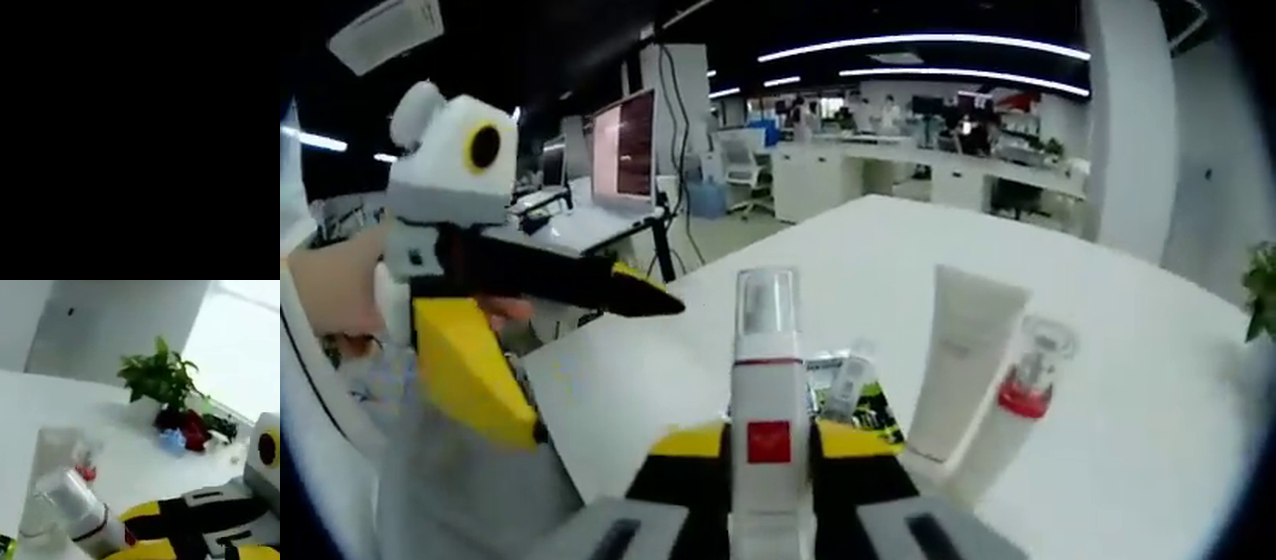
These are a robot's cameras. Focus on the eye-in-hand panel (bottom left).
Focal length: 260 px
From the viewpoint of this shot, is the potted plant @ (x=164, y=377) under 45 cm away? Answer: No.
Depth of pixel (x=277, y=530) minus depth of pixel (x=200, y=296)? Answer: -222.1 cm.
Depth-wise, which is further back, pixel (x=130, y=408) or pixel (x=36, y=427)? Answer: Pixel (x=130, y=408).
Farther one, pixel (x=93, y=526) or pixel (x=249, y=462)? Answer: Pixel (x=249, y=462).
